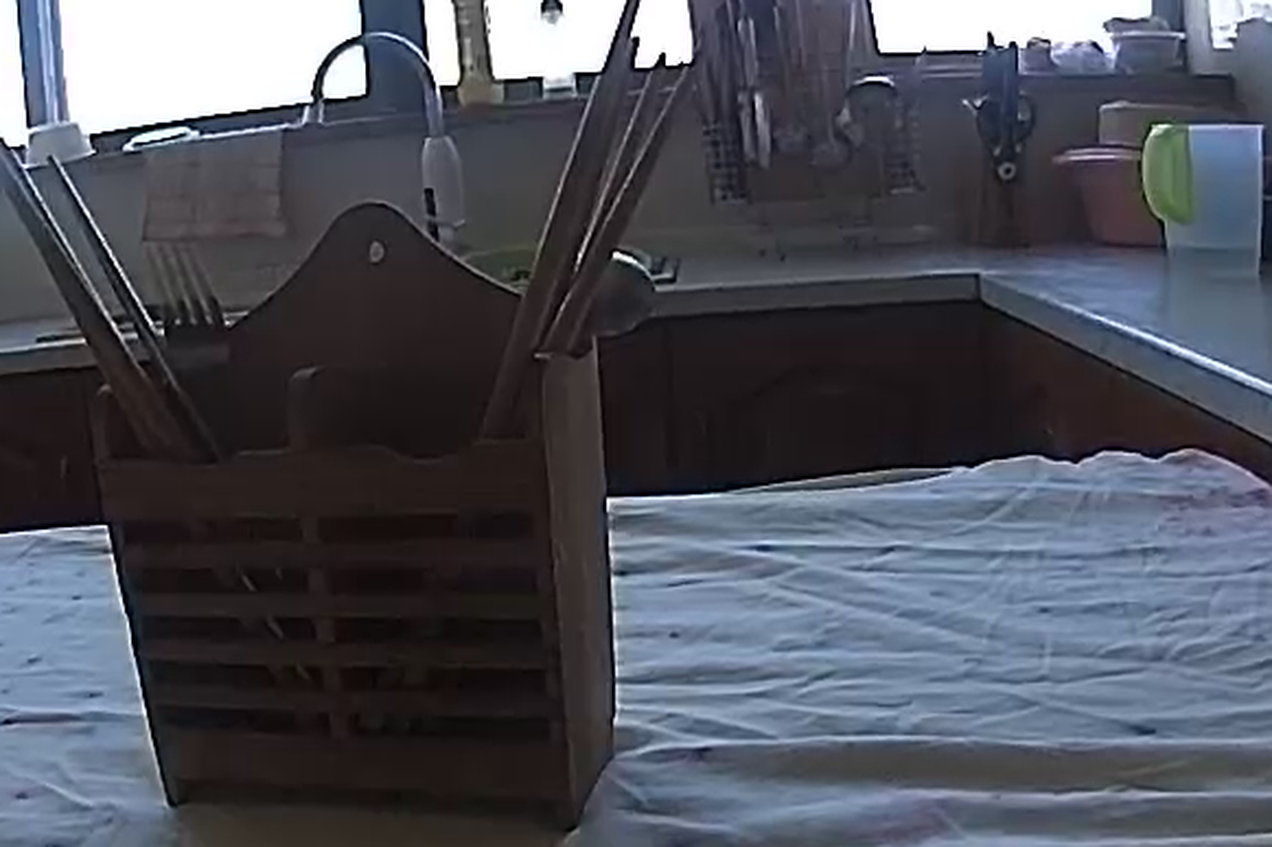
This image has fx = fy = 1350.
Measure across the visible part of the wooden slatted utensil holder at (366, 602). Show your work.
Real size: about 18.8 cm
Opposite edges: (337, 221), (370, 800)
Size in the image = sqrt((370 - 337)^2 + (800 - 221)^2) = 580 px
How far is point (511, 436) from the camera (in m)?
0.393
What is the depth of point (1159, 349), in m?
0.843
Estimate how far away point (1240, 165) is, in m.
1.207
